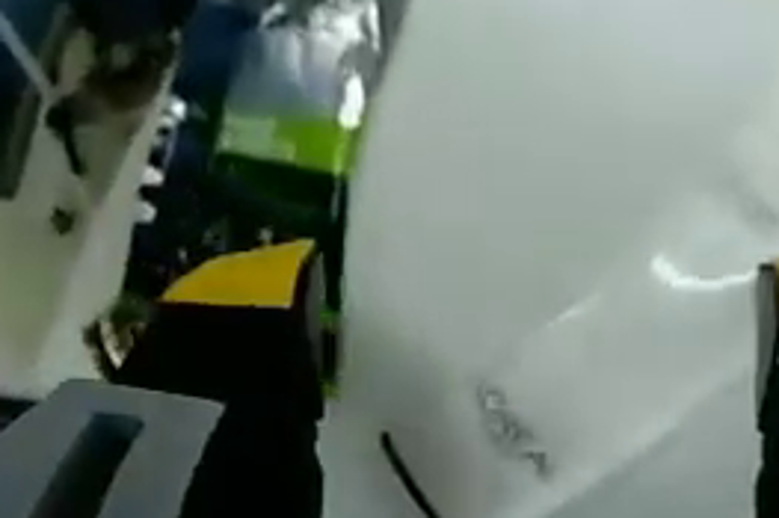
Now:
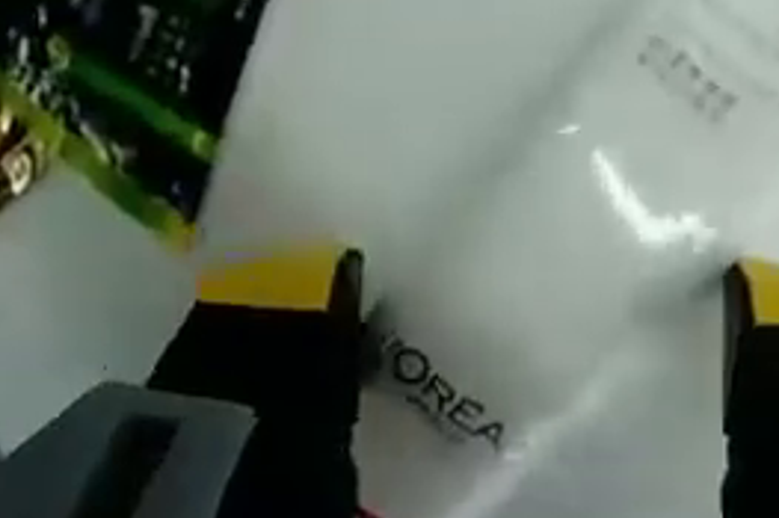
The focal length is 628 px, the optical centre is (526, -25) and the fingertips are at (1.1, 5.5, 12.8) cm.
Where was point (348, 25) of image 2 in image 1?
[414, 204]
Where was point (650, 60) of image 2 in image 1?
[694, 178]
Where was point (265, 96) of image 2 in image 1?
[367, 272]
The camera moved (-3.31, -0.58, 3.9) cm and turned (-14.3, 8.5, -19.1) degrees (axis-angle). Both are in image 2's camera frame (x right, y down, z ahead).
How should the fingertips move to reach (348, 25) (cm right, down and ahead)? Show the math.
Same point in image 1: (414, 204)
Lens distortion: too large to triangulate
Depth ≈ 14.6 cm
Right of the camera ≈ -4.3 cm
Down from the camera ≈ 1.2 cm
From the fingertips = (right, down, depth) - fingertips = (-4.3, 1.2, 14.6) - (1.1, 5.5, 12.8) = (-5.4, -4.3, 1.8) cm
Between the fingers? no
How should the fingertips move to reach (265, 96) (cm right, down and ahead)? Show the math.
Same point in image 1: (367, 272)
Lens distortion: too large to triangulate
Depth ≈ 14.1 cm
Right of the camera ≈ -6.3 cm
Down from the camera ≈ 2.9 cm
From the fingertips = (right, down, depth) - fingertips = (-6.3, 2.9, 14.1) - (1.1, 5.5, 12.8) = (-7.4, -2.6, 1.3) cm
Between the fingers? no
